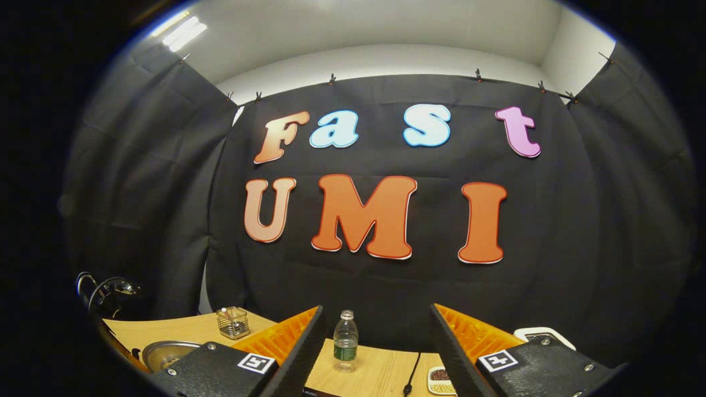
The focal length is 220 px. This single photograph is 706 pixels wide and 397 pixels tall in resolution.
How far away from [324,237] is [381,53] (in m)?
2.017

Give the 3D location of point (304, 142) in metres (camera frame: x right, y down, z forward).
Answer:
(-0.205, -0.269, 0.861)

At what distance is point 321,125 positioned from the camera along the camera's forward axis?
86.0 cm

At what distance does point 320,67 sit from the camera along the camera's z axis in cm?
169.6

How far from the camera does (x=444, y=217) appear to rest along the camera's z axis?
636 mm

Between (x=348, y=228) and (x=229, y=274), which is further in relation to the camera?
(x=229, y=274)

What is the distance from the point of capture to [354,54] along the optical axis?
169.2cm

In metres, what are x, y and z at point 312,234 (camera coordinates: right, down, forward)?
(-0.151, 0.148, 0.768)

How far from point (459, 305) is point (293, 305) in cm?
63.2

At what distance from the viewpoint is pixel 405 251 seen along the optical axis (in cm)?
65.2

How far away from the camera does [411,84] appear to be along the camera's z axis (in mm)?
808

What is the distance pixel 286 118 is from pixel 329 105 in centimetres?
22.2

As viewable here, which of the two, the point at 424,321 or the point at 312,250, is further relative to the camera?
the point at 312,250

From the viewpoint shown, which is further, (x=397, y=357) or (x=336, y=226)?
(x=336, y=226)

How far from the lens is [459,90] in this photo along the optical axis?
72.9 cm

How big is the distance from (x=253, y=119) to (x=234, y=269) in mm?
905

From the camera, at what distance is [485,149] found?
625 mm

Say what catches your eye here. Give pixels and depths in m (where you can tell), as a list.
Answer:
- power cable [411, 373]
- pot [163, 353]
- small dish [440, 380]
- bottle [345, 340]: 0.422 m
